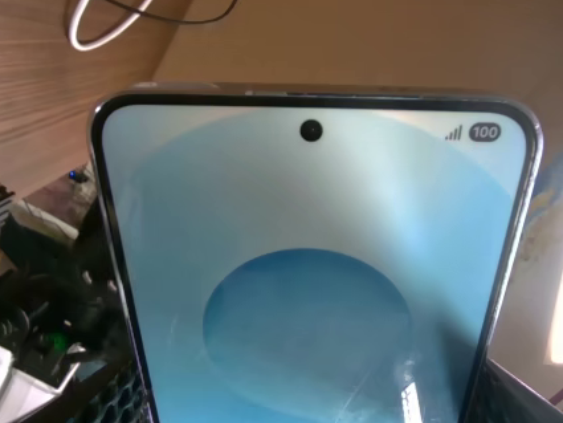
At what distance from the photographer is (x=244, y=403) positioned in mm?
93

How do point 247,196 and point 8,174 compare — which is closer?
point 247,196

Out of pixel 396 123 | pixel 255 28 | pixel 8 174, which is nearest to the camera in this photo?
pixel 396 123

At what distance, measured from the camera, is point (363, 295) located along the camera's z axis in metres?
0.081

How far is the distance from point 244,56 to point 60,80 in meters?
0.367

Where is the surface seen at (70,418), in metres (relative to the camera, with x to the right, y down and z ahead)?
(-0.032, 0.031, 0.066)

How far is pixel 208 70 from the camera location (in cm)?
85.8

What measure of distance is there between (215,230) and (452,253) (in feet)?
0.142

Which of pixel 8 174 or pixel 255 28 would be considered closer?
pixel 8 174

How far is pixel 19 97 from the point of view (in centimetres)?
50.7

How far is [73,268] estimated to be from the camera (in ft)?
1.205

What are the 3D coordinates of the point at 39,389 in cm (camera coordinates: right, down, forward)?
(-26.5, 19.5, 48.1)

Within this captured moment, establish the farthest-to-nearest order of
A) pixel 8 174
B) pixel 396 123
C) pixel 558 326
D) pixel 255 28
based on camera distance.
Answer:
pixel 558 326 → pixel 255 28 → pixel 8 174 → pixel 396 123

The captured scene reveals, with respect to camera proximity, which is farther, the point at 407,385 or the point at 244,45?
the point at 244,45

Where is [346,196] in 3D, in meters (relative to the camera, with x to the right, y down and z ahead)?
(0.011, -0.002, 0.074)

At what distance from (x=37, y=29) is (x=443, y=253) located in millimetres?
513

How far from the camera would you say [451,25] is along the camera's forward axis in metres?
0.779

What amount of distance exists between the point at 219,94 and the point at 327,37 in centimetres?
80.1

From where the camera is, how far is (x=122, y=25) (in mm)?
619

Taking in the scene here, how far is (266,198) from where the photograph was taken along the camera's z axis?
0.248 ft

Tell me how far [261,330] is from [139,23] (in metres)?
0.695

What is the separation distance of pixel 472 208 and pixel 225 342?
54 millimetres

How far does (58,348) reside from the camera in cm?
46.3
